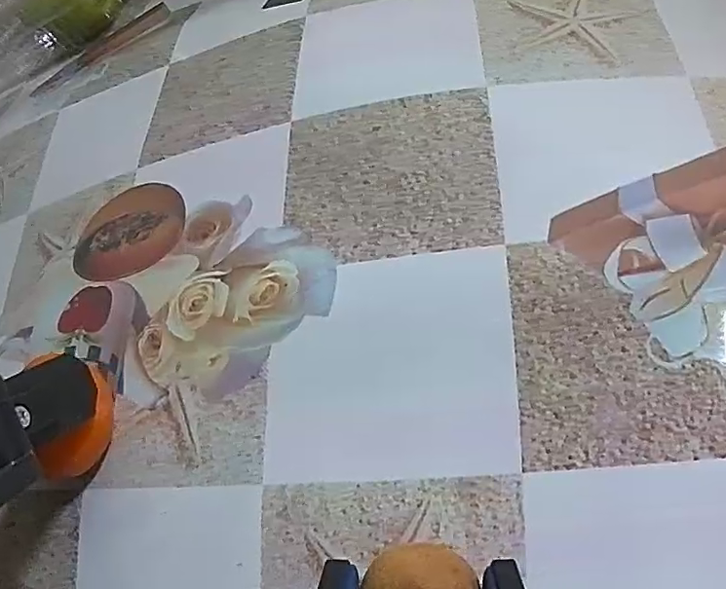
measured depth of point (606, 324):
13.8 cm
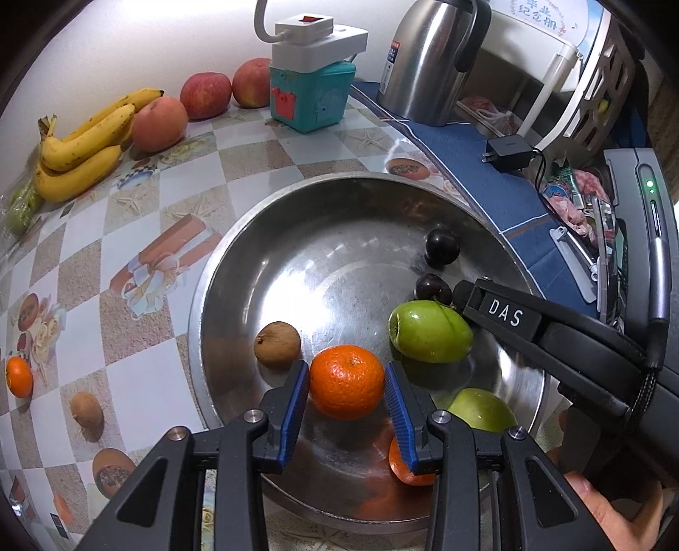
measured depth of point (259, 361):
14.4 cm
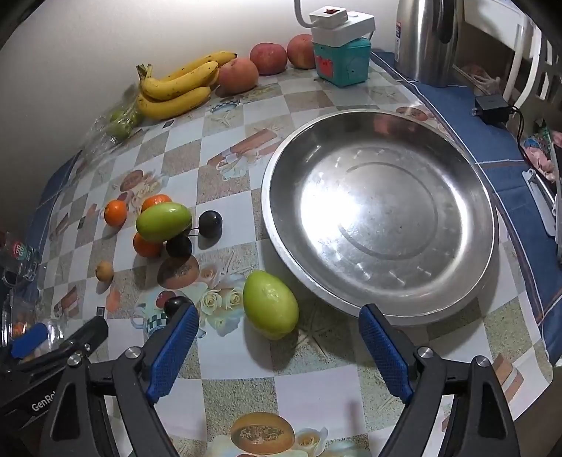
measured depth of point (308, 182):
23.1 cm
